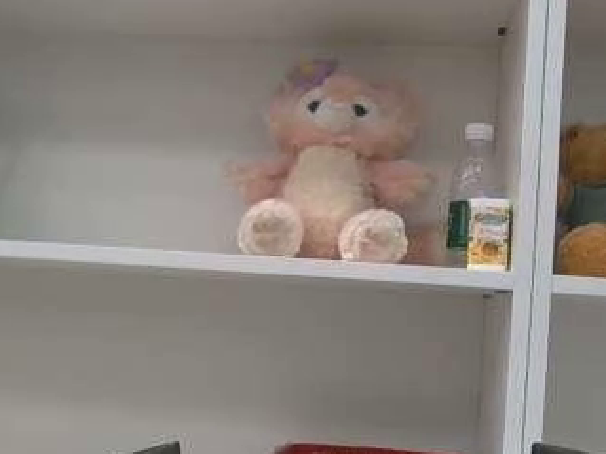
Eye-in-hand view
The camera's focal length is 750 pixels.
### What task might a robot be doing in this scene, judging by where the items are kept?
Picking or placing shelf items

### Say the depth of the spot at column 21, row 232. Use inches.
42.1

### Camera-to-spot at column 232, row 113 range in inches?
41.4

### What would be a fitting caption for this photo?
A fluffy stuffed toy sits on a shelf beside a bottle and a small carton.

### Depth reading at the pink plush toy at column 320, row 164 in inches?
35.3

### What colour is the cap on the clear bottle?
The bottle's cap is white.

### quick q: the spot at column 31, row 397 under 60in from the cam? (Y/N)
Y.

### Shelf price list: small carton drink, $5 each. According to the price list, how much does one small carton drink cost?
$5

